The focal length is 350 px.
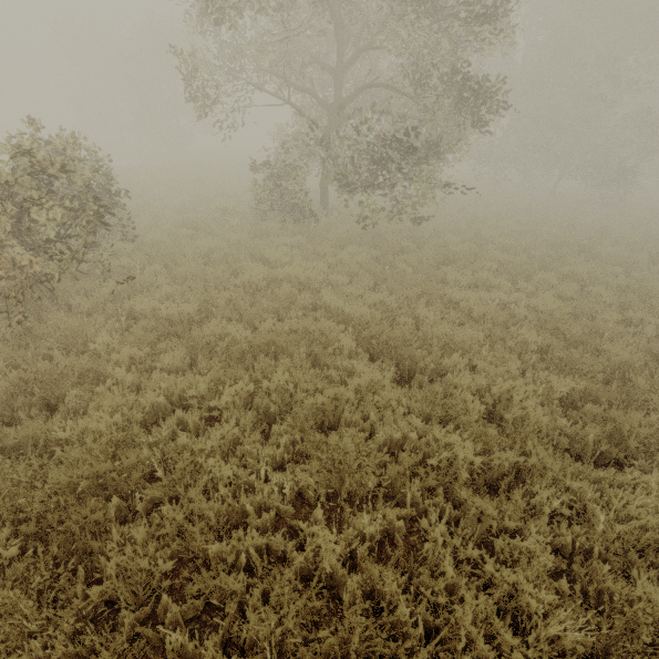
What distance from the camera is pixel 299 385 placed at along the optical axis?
16.1ft

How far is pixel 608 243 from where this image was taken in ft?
45.7

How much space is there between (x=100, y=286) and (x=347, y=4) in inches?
457

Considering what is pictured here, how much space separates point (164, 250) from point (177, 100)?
3088 centimetres

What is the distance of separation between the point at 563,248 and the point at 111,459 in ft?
45.4

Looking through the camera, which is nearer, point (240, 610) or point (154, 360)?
point (240, 610)

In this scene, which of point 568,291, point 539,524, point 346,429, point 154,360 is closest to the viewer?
point 539,524

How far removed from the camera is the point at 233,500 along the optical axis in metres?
3.45

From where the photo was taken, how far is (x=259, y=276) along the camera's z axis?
314 inches

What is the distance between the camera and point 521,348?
21.2ft

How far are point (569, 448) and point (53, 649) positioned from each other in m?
5.73

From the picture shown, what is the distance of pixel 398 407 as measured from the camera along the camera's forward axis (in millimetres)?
5121

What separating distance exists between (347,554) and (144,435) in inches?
102

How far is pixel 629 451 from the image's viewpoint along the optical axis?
167 inches

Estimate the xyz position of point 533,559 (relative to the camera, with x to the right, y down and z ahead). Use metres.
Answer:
(1.86, 2.10, 3.18)

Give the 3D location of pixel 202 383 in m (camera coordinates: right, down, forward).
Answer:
(-1.63, 0.70, 4.55)

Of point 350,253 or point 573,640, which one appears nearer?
point 573,640

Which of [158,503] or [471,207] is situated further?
[471,207]

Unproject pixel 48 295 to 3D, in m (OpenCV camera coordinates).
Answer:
(-5.57, -0.68, 7.10)

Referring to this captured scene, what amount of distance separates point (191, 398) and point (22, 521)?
6.85 feet

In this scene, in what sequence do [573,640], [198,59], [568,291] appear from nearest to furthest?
[573,640], [568,291], [198,59]

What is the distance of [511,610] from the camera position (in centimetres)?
299
